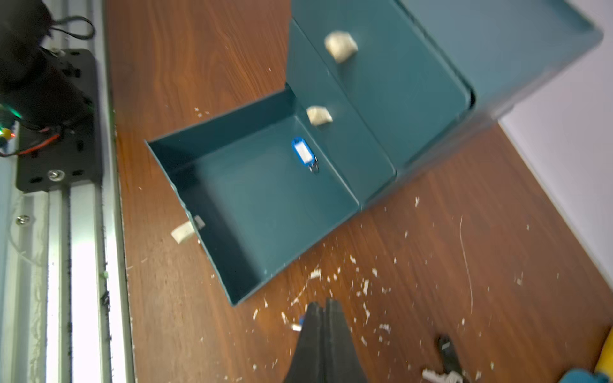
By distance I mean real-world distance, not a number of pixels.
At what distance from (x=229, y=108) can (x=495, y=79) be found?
1.143 feet

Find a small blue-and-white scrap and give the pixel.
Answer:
(297, 327)

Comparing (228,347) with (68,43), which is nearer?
(228,347)

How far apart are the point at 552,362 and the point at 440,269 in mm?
207

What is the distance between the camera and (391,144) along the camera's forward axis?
0.621 feet

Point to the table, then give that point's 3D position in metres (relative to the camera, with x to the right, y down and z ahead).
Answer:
(431, 232), at (0.206, 0.064, 0.364)

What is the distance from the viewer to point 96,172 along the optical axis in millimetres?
268

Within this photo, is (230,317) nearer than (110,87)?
Yes

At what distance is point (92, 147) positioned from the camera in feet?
0.91

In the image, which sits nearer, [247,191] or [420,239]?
[247,191]

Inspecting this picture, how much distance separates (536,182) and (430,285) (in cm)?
38.9

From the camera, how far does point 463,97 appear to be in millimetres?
121

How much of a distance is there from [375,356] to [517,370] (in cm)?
22.1

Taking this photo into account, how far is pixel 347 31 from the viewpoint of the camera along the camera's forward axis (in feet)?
0.57

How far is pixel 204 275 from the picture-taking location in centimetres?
26.1

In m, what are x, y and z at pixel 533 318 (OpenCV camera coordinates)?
(0.362, 0.191, 0.346)

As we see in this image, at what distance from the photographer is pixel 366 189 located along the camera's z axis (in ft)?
0.89

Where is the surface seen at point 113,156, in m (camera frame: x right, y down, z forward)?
(-0.266, -0.044, 0.289)

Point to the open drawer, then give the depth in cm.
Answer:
(265, 212), 29.9 cm

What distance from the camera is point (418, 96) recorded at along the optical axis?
14.5 centimetres
